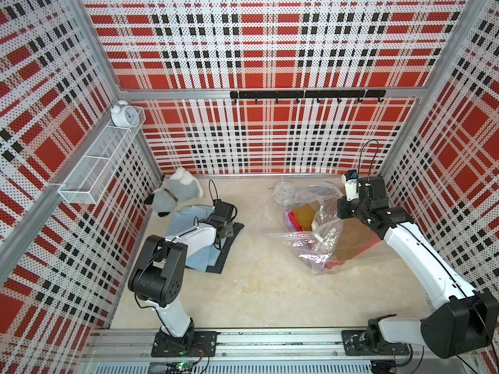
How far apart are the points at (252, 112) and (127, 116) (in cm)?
48.0
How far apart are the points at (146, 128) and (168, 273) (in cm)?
81.3
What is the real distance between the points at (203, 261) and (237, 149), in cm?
57.4
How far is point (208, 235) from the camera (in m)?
0.662
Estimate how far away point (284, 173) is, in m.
1.314
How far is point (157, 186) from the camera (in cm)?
127.0
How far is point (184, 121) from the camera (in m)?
1.036
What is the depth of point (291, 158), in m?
1.232
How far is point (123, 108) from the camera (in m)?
0.819
